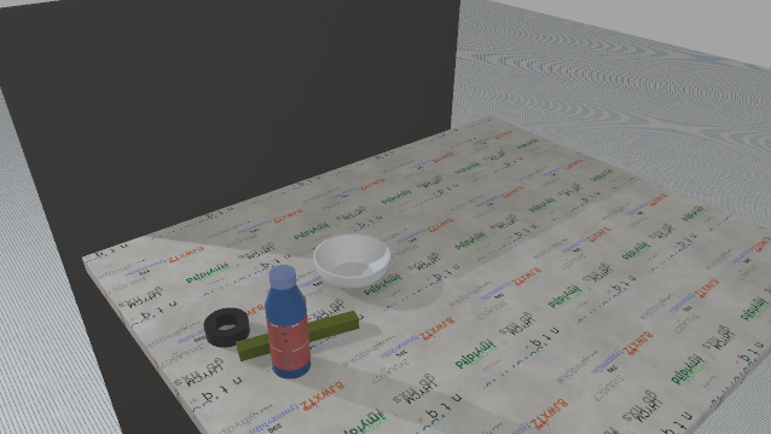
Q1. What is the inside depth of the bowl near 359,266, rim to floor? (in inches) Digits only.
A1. 1.4

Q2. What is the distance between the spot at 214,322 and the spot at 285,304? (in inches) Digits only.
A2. 6.6

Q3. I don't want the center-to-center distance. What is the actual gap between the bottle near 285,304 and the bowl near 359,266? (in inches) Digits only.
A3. 4.6

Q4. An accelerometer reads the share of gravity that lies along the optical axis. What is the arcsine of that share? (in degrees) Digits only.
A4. 31

